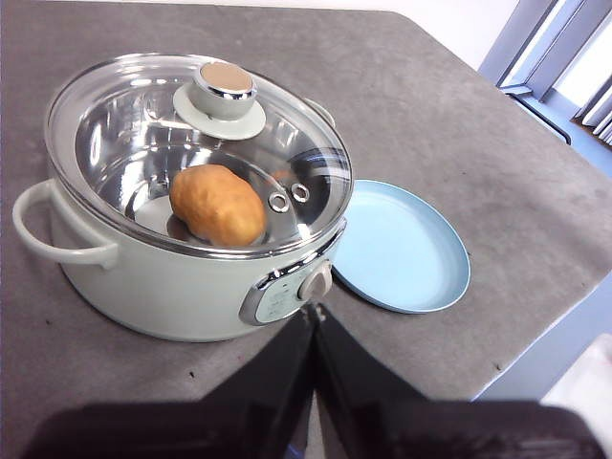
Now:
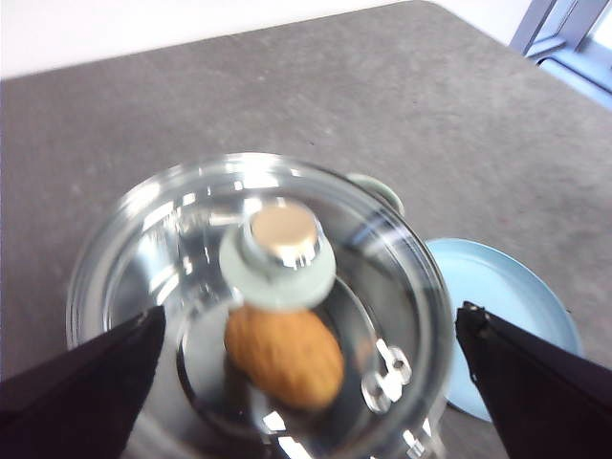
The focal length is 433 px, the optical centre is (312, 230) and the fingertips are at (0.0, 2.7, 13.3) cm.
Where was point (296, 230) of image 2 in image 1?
[236, 82]
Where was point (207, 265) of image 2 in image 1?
[169, 151]
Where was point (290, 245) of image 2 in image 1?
[229, 89]
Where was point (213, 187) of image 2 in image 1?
[180, 79]
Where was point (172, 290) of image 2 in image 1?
[139, 158]
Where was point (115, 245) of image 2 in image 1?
[96, 92]
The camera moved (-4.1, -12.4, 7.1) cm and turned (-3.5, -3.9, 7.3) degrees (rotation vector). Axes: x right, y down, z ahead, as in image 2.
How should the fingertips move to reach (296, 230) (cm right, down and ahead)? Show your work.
In image 1: (236, 82)
Lens distortion: small
With the camera's turn undone = (236, 82) rotated by (3.5, 3.9, -7.3) degrees = (245, 63)
Shift in y = 63 − 230 = -167 px
Pixels from centre = 63 − 230 = -167 px
Depth = (focal length × move down − pixels from centre × move ahead) / shift = (433 × (-12.4) − (-167) × 7.1) / (-167) = (-5369.2 − (-1185.7)) / (-167) = -4183.5 / (-167) = 25.1 cm
Right of the camera = (x − centre x) × depth / focal length = (296 − 312) × 25.1 / 433 = -0.9 cm
Down from the camera = (y − centre y) × depth / focal length = (230 − 230) × 25.1 / 433 = 0.0 cm
Offset = (right, down, depth) − fingertips = (-0.9, 0.0, 25.1) − (0.0, 2.7, 13.3) = (-0.9, -2.7, 11.8) cm
If I closed now, would that point be between the fingertips? no
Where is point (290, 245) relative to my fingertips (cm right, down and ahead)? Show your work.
In image 1: (229, 89)
Lens distortion: small
With the camera's turn undone = (229, 89) rotated by (3.5, 3.9, -7.3) degrees = (239, 71)
Shift in y = 71 − 245 = -174 px
Pixels from centre = 71 − 230 = -159 px
Depth = (focal length × move down − pixels from centre × move ahead) / shift = (433 × (-12.4) − (-159) × 7.1) / (-174) = (-5369.2 − (-1128.9)) / (-174) = -4240.3 / (-174) = 24.4 cm
Right of the camera = (x − centre x) × depth / focal length = (290 − 312) × 24.4 / 433 = -1.2 cm
Down from the camera = (y − centre y) × depth / focal length = (245 − 230) × 24.4 / 433 = 0.8 cm
Offset = (right, down, depth) − fingertips = (-1.2, 0.8, 24.4) − (0.0, 2.7, 13.3) = (-1.2, -1.9, 11.1) cm
If I closed now, would that point be between the fingertips? no
